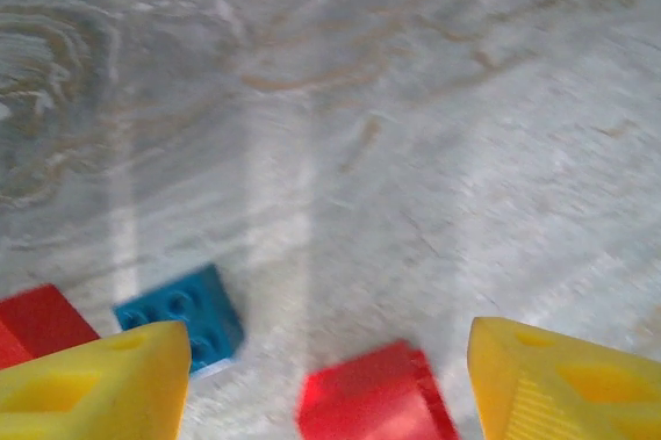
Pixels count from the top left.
distance from fingertips to the blue lego seen at (x=193, y=300) (millimeters)? A rough figure will do.
68 millimetres.

Test item: indicate whether the red lego seen at (x=376, y=402) is located left or right of the gripper.
Right.

Gripper vs the red lego seen at (x=376, y=402) in the camera picture: move up or move down to point straight at it?
Down.

Along the approach direction, how far is the red lego seen at (x=376, y=402) past the fingertips (millimeters)? A rough figure will do.
23 millimetres.

